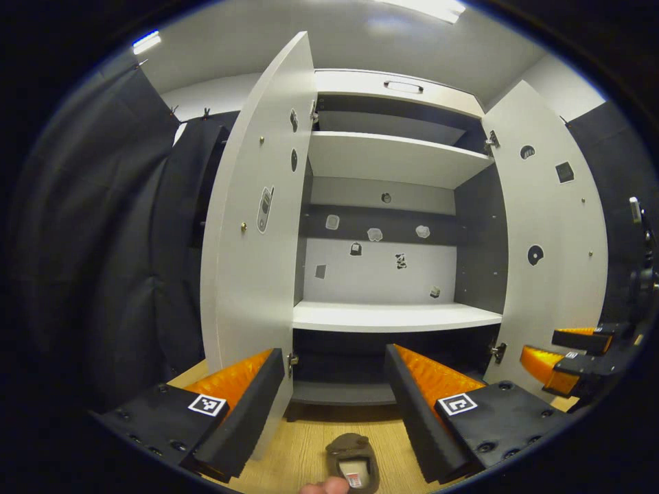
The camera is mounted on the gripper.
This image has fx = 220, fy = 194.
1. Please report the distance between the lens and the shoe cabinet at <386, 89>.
roughly 18.0 in
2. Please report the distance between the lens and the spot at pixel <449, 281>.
roughly 27.4 in
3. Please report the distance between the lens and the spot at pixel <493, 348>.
roughly 13.7 in
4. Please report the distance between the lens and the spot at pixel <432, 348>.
roughly 24.6 in
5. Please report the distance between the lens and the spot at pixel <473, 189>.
roughly 21.5 in
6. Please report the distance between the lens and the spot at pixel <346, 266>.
roughly 27.9 in
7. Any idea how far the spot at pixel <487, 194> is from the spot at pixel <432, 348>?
roughly 23.1 in
